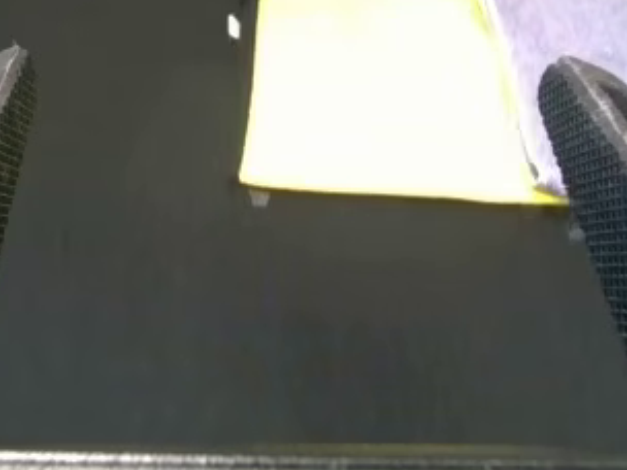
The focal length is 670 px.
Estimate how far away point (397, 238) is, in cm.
47.7
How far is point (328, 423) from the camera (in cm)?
37.8
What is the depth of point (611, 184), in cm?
10.1
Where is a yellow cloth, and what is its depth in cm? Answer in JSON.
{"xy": [384, 120], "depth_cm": 56.3}
